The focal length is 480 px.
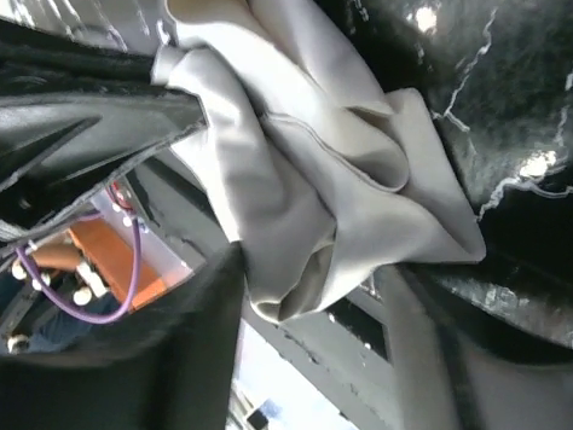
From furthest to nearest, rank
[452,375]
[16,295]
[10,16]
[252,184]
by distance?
[16,295] > [10,16] > [252,184] > [452,375]

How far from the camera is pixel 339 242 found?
5.70 inches

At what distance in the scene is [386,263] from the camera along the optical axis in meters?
0.133

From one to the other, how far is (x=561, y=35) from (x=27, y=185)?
6.40 inches

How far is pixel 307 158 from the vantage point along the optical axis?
0.449ft

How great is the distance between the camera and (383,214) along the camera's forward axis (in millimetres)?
123

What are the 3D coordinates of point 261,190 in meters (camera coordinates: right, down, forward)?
(-0.007, -0.008, 0.145)

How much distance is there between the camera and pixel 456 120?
9.5 centimetres

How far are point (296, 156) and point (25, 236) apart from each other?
0.328 ft

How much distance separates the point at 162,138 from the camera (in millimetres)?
158

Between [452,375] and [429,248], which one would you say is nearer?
[452,375]

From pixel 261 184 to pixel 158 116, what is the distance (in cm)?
3.9

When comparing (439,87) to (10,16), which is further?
(10,16)

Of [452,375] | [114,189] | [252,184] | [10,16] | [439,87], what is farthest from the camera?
[114,189]

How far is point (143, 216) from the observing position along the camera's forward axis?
0.429 meters

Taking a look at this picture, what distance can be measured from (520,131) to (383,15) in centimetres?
3.5

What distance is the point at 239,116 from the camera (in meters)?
0.142

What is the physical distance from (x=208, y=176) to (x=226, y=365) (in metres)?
0.067

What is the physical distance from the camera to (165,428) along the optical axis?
0.240 feet

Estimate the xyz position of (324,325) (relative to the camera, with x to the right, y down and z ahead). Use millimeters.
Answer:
(19, 55, 237)

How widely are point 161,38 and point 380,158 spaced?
0.375ft

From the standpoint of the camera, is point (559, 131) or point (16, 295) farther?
point (16, 295)

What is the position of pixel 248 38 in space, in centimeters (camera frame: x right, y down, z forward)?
(-0.9, -4.3, 11.3)
